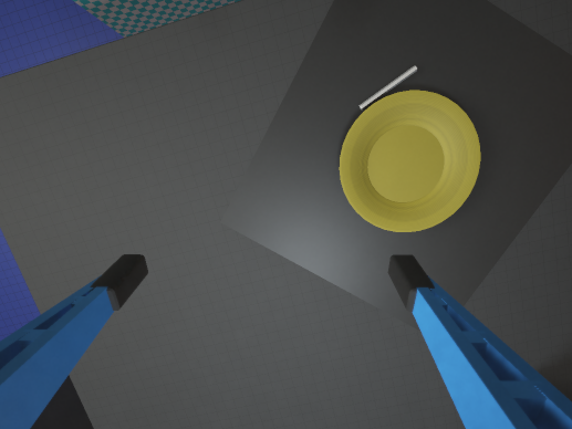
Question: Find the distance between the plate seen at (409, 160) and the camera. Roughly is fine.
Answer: 14 inches or so.

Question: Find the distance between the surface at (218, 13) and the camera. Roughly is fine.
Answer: 13 inches or so.

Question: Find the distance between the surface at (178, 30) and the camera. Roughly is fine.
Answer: 13 inches or so.

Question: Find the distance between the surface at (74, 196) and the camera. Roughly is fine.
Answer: 15 inches or so.

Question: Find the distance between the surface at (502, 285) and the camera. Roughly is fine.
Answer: 14 inches or so.

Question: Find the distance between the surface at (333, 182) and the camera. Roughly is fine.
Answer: 14 inches or so.

